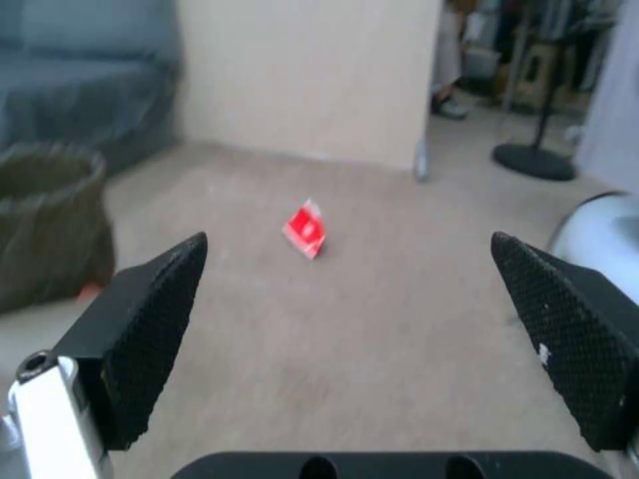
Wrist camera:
What's the distance to the carton at x=305, y=230 from the camera position?
0.948 metres from the camera.
What's the depth to point x=255, y=394?
Around 0.569 metres.
Need to know the nearer one: point x=176, y=40 or point x=132, y=191.
The closer one is point x=132, y=191.
Say how far point x=622, y=161 is from the carton at x=305, y=230.
approx 1.601 metres
I'm trying to tell which is farther from the camera, point x=262, y=408 or point x=401, y=243.
I think point x=401, y=243.
Let me know the depth of point x=84, y=144.
Around 1.101 metres.
